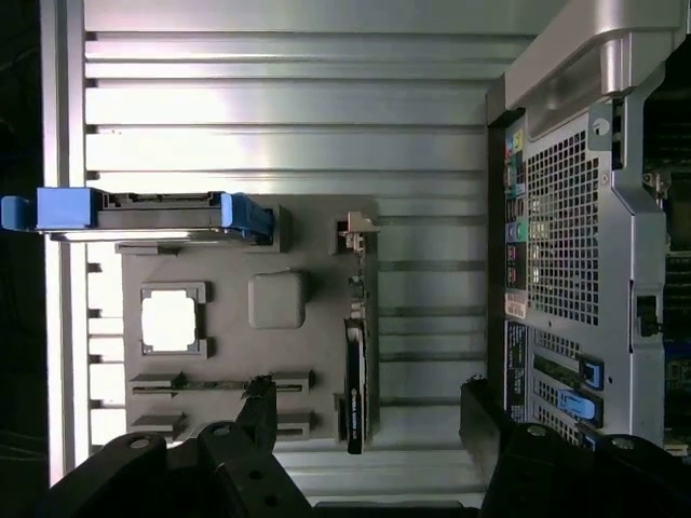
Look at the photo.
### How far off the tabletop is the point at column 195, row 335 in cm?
Roughly 2.2 centimeters.

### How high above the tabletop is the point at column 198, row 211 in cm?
Roughly 15.6 centimeters.

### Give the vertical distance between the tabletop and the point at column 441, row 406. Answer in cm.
Roughly 0.0 centimeters.

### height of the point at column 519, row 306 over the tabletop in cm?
Roughly 4.1 centimeters.

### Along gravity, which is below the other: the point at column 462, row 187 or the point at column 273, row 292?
The point at column 462, row 187.

